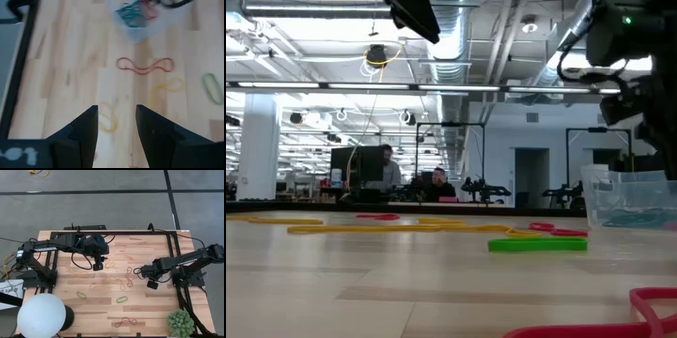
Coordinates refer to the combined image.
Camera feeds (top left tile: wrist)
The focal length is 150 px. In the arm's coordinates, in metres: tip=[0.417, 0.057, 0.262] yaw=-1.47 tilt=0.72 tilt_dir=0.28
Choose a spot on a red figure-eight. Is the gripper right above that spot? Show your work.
Red figure-eight: pixel (142, 71)
Spot straight below the gripper: (127, 132)
Gap right in the picture ~ 0.046 m
Gap up in the picture ~ 0.148 m
Picture right, in the arm's axes = (cos(yaw), sin(yaw)) = (cos(-1.47), sin(-1.47)) = (0.101, -0.995)
Picture up, in the arm's axes = (-sin(yaw), cos(yaw)) = (0.995, 0.101)
Move = gap right * picture right + gap up * picture up = 0.046 * (0.101, -0.995) + 0.148 * (0.995, 0.101) = (0.152, -0.031) m
Goal = tip + move = (0.417, 0.057) + (0.152, -0.031) = (0.569, 0.026) m
Distance to move = sqrt(0.152**2 + (-0.031)**2) = 0.155 m
Lined up (within 0.02 m)? 0.155 >= 0.02, so no
